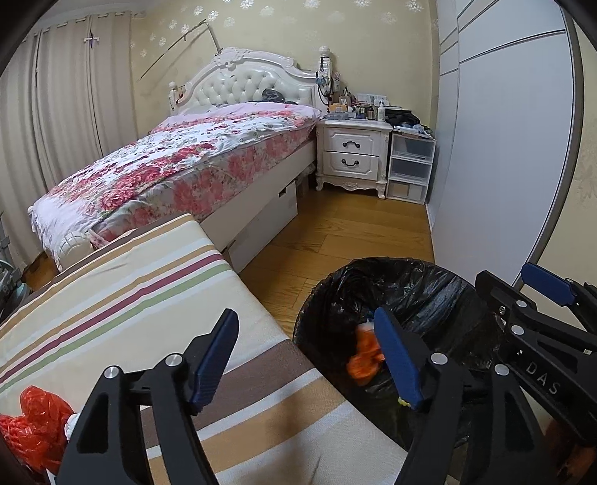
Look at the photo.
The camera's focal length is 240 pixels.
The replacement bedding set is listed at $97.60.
**What distance is there between the orange wrapper seen at (x=364, y=355) and the floral cover seen at (x=179, y=163)? Roughly is fine.**
Roughly 0.73 m.

**Which has more distance from the camera: the spot at pixel (x=156, y=199) or the floral cover seen at (x=179, y=163)?**
The floral cover seen at (x=179, y=163).

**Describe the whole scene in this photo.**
This is a bedroom with a wooden floor, where a bed with pink and red floral bedding stands beside a white nightstand and a small set of clear drawers. In the foreground are a striped cloth surface with a crumpled red plastic bag on it and a bin with a black liner. Black gripper jaws with blue pads reach in from the bottom and right edges.

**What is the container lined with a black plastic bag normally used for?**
Holding rubbish

**Which is further off, the bin seen at (x=418, y=286) or the white nightstand seen at (x=354, y=155)?**
The white nightstand.

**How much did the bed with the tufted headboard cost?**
Can't tell from the photo

**Estimate the real-world distance between the bin seen at (x=418, y=286) and the white nightstand seen at (x=354, y=155). Roughly is fine.**
Roughly 1.47 m.

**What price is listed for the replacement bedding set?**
$97.60

